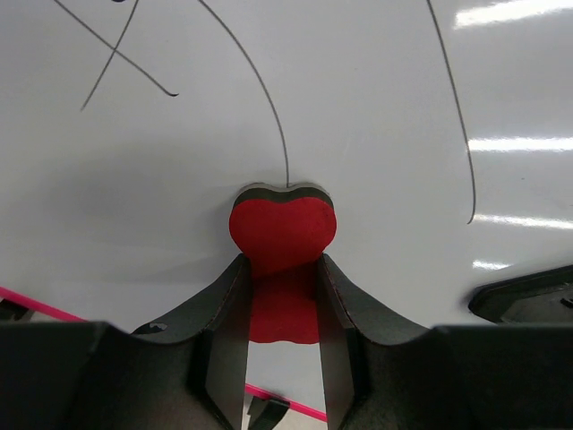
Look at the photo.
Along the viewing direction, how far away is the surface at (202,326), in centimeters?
Roughly 7.5 cm from the viewpoint.
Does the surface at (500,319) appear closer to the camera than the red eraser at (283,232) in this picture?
No
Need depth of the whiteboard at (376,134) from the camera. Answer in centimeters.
That's 13.0 cm.
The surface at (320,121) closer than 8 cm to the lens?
No
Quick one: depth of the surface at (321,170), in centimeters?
I'd estimate 13.7 cm.
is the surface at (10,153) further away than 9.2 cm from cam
Yes
